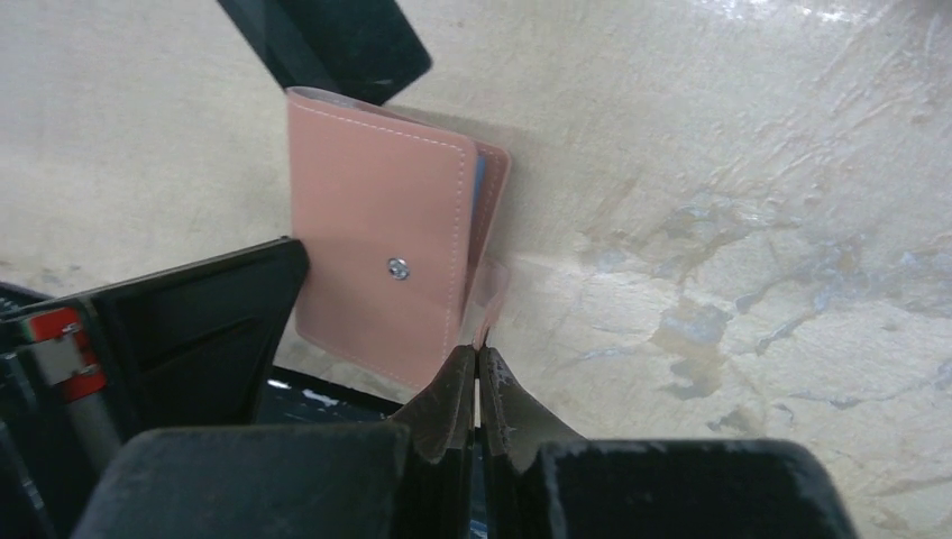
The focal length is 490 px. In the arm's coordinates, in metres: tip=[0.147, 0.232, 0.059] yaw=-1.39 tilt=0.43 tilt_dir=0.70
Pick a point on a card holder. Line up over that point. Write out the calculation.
Card holder: pixel (391, 210)
Where the gripper would land: (508, 287)
Offset right in the image ≈ -0.036 m
Offset up in the image ≈ 0.037 m
Image right, in the arm's axes = (cos(yaw), sin(yaw)) = (cos(-1.39), sin(-1.39)) = (0.180, -0.984)
Image up, in the arm's axes = (-sin(yaw), cos(yaw)) = (0.984, 0.180)
Move = offset right * image right + offset up * image up = -0.036 * (0.180, -0.984) + 0.037 * (0.984, 0.180) = (0.030, 0.042) m
New position = tip + move = (0.147, 0.232) + (0.030, 0.042) = (0.177, 0.274) m
Distance to move = sqrt(0.030^2 + 0.042^2) = 0.052 m
Lined up to begin with (within 0.02 m)? 0.052 >= 0.02, so no
